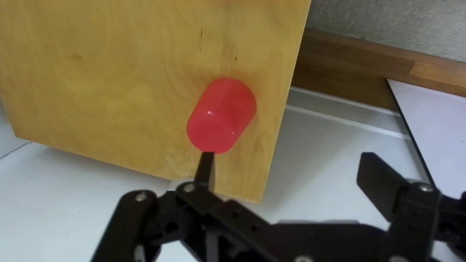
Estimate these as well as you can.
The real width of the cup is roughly 65 millimeters.
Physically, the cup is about 101 millimeters in length.
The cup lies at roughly 288 millimeters from the camera.
